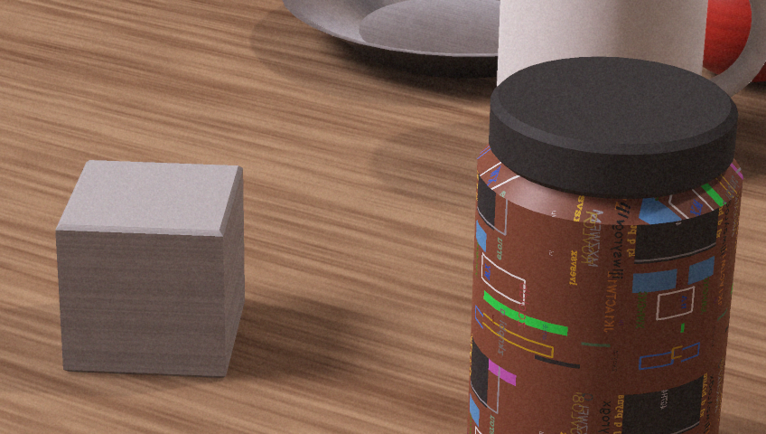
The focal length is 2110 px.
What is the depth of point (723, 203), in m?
0.539
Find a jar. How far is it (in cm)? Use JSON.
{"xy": [603, 250], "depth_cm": 53.0}
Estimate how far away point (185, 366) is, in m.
0.648
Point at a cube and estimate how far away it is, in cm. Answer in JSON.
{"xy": [152, 268], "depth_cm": 63.4}
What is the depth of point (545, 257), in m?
0.537
